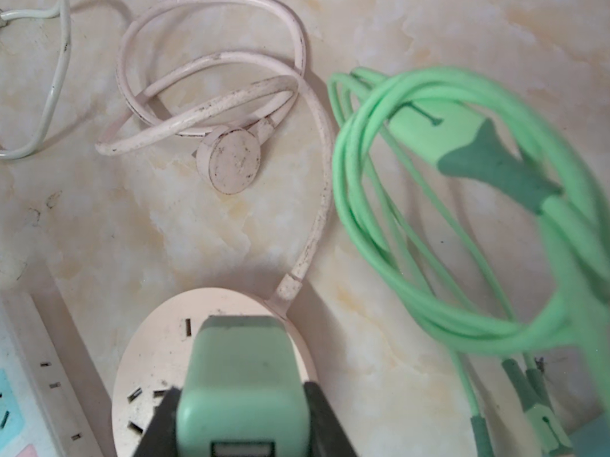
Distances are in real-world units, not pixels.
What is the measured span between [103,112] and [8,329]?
148 millimetres

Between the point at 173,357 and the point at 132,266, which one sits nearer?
the point at 173,357

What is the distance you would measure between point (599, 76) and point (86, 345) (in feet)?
1.051

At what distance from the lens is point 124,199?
241 millimetres

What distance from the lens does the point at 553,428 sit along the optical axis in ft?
0.583

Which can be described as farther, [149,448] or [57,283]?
[57,283]

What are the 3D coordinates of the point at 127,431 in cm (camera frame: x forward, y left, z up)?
(18.5, 8.7, -9.2)

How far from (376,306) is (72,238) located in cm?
19.7

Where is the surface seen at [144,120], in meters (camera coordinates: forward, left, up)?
(0.236, 0.107, 0.067)

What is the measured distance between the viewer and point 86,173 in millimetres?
249

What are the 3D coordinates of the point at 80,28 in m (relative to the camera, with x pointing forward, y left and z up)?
(0.275, 0.184, 0.154)

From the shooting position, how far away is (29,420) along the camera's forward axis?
190 mm

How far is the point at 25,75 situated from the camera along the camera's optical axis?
27.4 cm

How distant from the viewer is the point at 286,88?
179 mm

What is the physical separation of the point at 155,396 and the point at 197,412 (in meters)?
0.133

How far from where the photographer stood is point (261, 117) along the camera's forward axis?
0.741ft

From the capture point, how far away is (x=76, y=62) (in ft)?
0.883

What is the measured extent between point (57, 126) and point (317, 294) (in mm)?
224

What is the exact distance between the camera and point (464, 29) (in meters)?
0.236

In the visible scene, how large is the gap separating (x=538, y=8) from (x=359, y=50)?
100mm

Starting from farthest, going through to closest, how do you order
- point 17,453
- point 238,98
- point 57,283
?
point 57,283, point 17,453, point 238,98

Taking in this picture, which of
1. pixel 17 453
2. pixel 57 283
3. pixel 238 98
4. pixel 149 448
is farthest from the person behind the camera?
pixel 57 283

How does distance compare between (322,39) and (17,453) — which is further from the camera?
(322,39)
